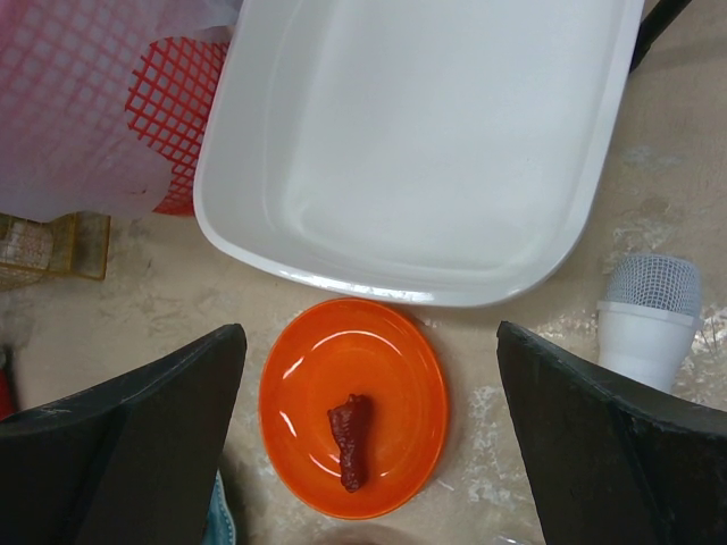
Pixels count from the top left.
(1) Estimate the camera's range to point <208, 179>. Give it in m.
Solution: approximately 0.332 meters
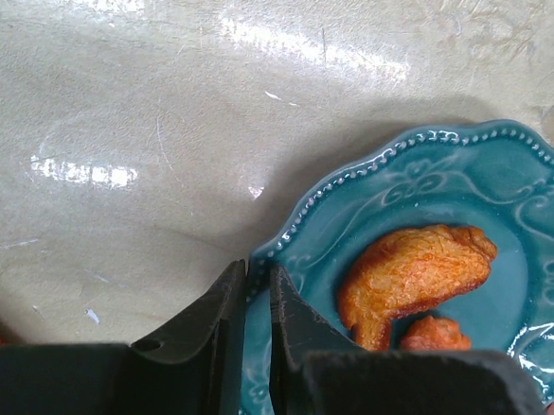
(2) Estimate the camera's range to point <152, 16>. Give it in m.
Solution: approximately 0.129 meters
